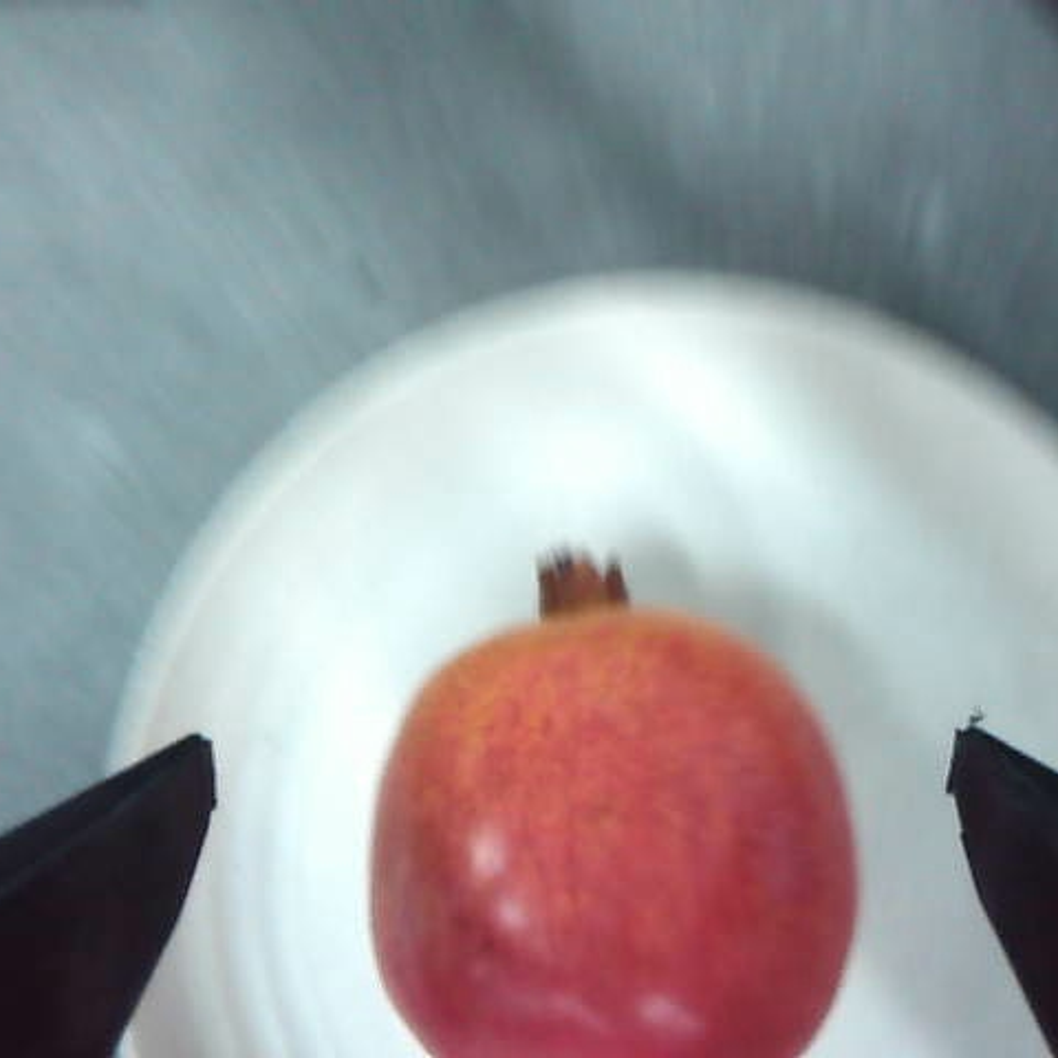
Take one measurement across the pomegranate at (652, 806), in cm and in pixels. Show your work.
Real size ≈ 6.8 cm
Edge pixels: (378, 806), (845, 806)
Apparent size = 845 - 378 = 467 px
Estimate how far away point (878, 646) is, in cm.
19.6
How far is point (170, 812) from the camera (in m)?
0.105
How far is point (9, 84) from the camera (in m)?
0.254
